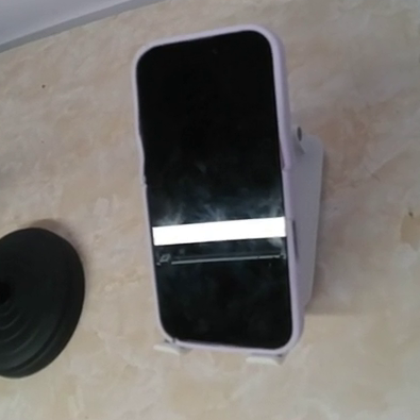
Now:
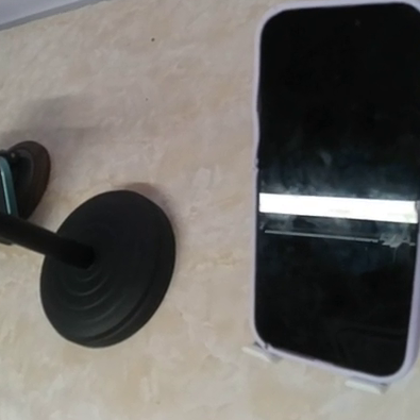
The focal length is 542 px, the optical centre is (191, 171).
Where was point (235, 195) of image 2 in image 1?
[133, 218]
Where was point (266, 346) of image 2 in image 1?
[174, 340]
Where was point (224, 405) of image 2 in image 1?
[147, 408]
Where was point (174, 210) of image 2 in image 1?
[79, 239]
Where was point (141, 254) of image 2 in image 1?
[53, 283]
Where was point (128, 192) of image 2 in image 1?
[34, 229]
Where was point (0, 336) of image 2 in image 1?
out of view
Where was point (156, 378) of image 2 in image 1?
[82, 394]
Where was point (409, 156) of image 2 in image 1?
[269, 156]
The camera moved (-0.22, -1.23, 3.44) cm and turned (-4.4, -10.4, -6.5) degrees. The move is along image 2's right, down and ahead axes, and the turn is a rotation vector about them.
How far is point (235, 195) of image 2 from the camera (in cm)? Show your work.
Match in image 1: (133, 218)
Lens distortion: small
Corrected for the turn = (133, 218) rotated by (4.4, 10.4, 6.5) degrees = (229, 175)
Parallax in y = 175 − 195 = -20 px
Pixels from centre = 175 − 171 = 4 px
Depth = (focal length × move down − pixels from centre × move ahead) ÷ parallax = (542 × (-1.23) − 4 × 3.44) ÷ (-20) = (-666.66 − 13.76) ÷ (-20) = -680.42 ÷ (-20) = 34.0 cm
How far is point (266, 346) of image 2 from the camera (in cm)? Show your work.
Match in image 1: (174, 340)
Lens distortion: too large to triangulate
Depth by eye ≈ 23.4 cm
